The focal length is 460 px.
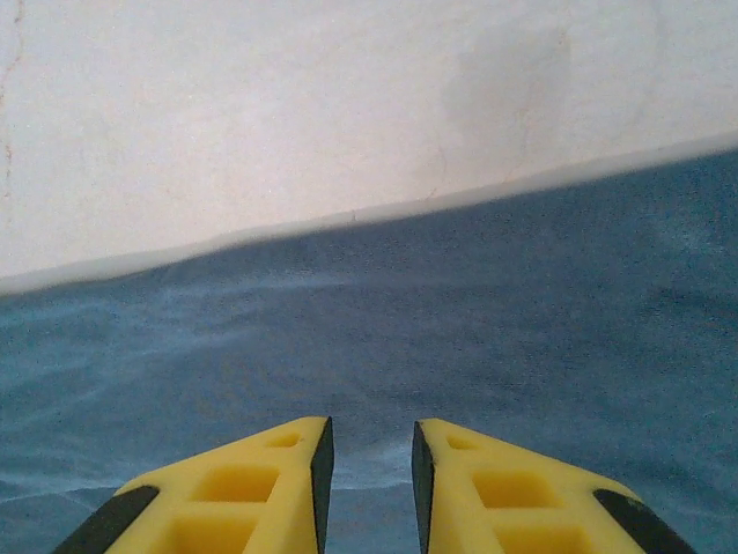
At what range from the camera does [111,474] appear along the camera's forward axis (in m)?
0.24

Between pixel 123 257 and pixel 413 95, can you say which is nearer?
pixel 413 95

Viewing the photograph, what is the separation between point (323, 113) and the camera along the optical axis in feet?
0.46

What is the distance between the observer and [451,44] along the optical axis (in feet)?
0.41

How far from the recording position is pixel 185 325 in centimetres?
18.9

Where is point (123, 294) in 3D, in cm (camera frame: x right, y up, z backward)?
(-10.4, -0.7, -19.1)

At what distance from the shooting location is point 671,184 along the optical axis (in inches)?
4.87

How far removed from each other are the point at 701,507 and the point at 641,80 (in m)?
0.14

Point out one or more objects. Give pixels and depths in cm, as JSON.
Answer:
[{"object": "cloth", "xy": [462, 347], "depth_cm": 15.9}]

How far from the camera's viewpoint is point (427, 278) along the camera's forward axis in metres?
0.15

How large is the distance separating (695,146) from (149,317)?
0.658ft

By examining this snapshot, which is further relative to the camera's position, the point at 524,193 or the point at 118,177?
the point at 118,177

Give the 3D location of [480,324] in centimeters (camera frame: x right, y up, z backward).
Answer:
(3.8, -1.6, -15.4)

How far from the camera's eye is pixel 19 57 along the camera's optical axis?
0.533ft

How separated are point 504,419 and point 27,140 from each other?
21.1 cm

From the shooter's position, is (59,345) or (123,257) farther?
(59,345)

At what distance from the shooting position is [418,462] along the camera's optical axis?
0.09 m

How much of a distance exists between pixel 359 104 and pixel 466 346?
0.09 metres
